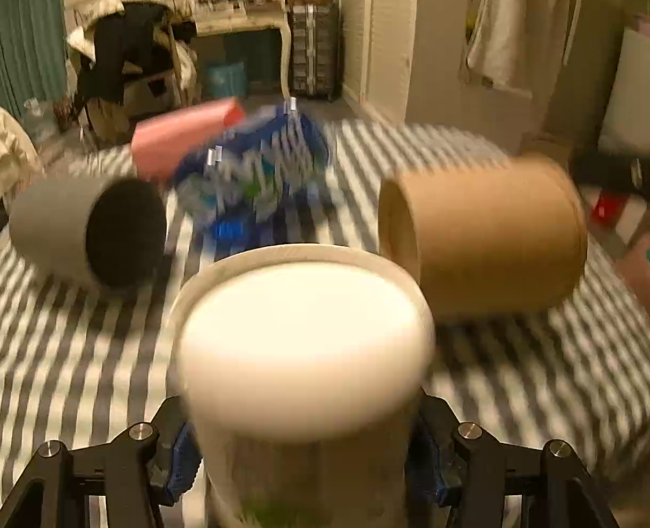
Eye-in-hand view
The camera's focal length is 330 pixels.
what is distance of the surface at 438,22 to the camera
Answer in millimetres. approx. 896 millimetres
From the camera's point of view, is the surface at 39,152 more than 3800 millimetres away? nope
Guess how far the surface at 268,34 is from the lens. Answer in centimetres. approx. 193.7 centimetres
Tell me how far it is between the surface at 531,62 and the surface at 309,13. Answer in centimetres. approx. 140.1 centimetres
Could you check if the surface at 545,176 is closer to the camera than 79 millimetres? nope
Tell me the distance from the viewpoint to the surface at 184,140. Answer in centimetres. approx. 23.4 centimetres
